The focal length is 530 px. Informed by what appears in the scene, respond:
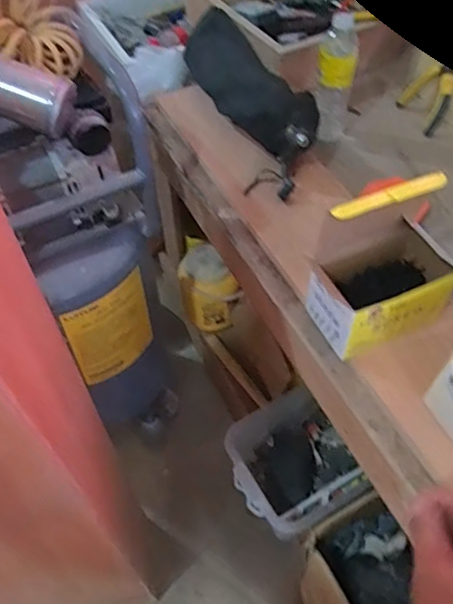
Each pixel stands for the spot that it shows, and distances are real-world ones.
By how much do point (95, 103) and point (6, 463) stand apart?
20.38 inches

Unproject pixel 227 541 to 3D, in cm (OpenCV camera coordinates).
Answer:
(0.3, 57.2, 125.9)

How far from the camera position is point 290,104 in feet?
2.48

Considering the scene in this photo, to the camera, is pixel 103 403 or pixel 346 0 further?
pixel 103 403

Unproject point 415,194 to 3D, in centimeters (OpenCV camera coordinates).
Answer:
(19.9, -11.3, 55.7)

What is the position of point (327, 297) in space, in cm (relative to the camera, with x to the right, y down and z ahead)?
(11.9, -0.5, 62.3)

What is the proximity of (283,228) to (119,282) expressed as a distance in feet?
1.13

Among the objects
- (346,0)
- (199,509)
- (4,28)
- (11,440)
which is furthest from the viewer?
(199,509)

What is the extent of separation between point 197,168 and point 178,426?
812 mm

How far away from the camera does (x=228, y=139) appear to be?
2.893 ft

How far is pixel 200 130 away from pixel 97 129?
22.9 cm

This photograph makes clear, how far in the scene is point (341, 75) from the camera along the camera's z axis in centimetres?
82.0

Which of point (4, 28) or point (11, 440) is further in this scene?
point (4, 28)

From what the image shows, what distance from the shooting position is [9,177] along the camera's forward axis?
0.79 m

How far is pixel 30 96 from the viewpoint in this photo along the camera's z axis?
0.66m

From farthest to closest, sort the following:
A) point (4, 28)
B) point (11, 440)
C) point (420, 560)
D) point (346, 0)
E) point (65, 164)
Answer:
point (346, 0), point (65, 164), point (4, 28), point (11, 440), point (420, 560)

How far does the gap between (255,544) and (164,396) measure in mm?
471

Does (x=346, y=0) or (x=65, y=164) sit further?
(x=346, y=0)

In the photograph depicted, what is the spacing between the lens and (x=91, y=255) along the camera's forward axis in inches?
36.64

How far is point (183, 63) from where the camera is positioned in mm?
991

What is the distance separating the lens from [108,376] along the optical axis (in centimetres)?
112.2

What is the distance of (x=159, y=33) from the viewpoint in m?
1.18

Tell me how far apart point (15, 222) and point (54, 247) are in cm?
17.4
